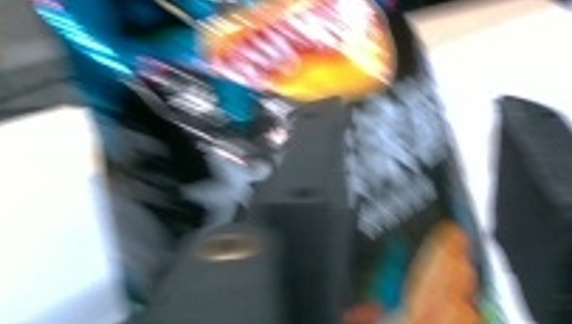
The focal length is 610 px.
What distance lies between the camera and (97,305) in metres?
0.271

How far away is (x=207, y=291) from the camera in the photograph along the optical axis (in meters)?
0.066

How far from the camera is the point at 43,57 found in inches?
62.69

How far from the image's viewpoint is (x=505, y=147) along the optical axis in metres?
0.093

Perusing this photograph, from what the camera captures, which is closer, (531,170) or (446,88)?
(531,170)

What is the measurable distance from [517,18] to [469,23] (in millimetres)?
56

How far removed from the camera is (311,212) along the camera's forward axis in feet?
0.253

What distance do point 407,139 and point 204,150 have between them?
0.181ft

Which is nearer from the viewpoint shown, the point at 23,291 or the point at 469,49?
the point at 23,291

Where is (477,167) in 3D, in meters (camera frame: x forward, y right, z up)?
(0.360, 0.116, -0.004)

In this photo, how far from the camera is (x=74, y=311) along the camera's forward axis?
268 mm

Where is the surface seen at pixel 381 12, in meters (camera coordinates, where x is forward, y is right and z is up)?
(0.177, 0.029, 0.044)

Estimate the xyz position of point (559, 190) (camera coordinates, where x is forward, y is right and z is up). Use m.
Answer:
(0.074, 0.035, -0.004)

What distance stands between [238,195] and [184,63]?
37 millimetres

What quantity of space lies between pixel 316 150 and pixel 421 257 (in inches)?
3.36

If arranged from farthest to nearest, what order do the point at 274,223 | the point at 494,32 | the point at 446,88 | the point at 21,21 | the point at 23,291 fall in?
the point at 21,21 > the point at 494,32 > the point at 446,88 > the point at 23,291 > the point at 274,223

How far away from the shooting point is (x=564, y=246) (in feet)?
0.240

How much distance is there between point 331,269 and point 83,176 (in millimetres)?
276

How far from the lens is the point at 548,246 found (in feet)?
0.255

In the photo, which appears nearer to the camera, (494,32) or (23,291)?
(23,291)

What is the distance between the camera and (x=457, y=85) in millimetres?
442

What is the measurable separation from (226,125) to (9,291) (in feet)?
0.544

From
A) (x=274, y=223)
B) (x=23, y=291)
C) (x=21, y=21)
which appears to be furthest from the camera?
(x=21, y=21)
